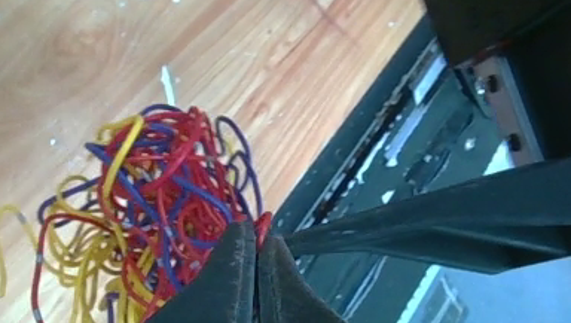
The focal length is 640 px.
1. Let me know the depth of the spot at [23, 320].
Roughly 32.2 cm.
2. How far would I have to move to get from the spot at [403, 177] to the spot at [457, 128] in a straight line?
~7.5 cm
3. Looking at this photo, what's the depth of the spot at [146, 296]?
Looks like 16.9 cm.
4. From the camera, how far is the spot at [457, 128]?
It's about 55.0 cm away.
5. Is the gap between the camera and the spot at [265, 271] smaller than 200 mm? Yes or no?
yes
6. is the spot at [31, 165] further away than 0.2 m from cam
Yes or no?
yes
